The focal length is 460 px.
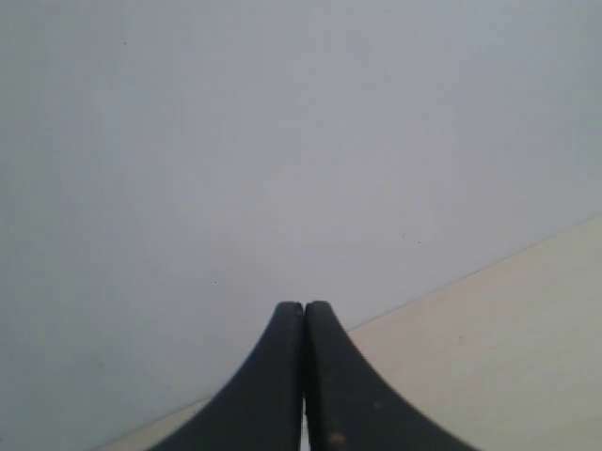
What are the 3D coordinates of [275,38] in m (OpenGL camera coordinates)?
(-0.031, 0.213, -0.587)

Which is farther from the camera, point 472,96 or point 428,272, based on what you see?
point 428,272

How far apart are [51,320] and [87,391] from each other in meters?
0.132

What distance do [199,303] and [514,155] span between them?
1.629 ft

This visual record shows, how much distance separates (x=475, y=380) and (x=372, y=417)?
47.0cm

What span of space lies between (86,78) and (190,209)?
21.3 cm

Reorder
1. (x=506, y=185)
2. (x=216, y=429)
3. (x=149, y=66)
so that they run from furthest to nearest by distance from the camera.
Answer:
1. (x=506, y=185)
2. (x=149, y=66)
3. (x=216, y=429)

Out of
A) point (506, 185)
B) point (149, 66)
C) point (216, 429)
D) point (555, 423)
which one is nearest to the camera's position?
point (216, 429)

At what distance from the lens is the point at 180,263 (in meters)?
0.677

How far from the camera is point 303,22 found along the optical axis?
22.89 inches

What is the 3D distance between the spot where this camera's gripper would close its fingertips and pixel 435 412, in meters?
0.407

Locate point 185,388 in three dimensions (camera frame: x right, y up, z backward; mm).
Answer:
(-181, -288, -741)

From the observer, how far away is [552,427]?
383mm

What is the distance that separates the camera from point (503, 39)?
595 mm

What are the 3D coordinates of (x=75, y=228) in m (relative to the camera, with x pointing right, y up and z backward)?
(-0.315, -0.030, -0.657)

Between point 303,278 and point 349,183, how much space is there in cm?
15.9

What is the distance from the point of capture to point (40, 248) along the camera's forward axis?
2.181ft

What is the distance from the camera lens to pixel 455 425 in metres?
0.437

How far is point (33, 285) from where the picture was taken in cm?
68.2

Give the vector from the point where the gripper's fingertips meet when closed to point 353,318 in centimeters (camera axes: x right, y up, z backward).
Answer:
(8.0, -13.6, -59.1)

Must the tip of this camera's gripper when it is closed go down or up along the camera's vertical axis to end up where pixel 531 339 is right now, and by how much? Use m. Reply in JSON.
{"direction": "down", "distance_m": 0.107}

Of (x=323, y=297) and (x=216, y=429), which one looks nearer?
(x=216, y=429)

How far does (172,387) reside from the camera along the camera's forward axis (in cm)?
74.0

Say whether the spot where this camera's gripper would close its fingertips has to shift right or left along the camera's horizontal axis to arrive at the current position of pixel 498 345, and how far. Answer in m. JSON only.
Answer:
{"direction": "right", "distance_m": 0.217}

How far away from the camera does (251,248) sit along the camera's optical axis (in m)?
0.673

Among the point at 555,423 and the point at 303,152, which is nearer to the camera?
the point at 555,423

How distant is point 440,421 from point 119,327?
0.481 metres
